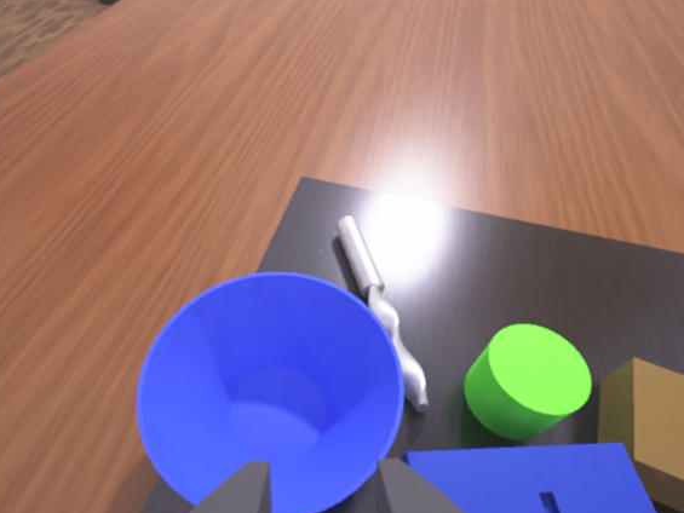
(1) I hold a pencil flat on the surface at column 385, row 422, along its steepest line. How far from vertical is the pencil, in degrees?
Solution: 27
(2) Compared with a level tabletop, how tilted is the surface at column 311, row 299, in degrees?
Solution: 61
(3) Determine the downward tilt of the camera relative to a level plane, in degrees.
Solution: 48
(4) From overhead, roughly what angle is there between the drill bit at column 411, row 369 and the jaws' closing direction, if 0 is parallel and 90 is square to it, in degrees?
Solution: 76
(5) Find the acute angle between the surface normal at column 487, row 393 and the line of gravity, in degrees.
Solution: 90
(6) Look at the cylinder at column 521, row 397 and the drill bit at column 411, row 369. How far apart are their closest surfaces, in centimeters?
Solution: 1.8
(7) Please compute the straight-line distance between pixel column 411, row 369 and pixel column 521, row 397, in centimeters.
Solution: 4.2
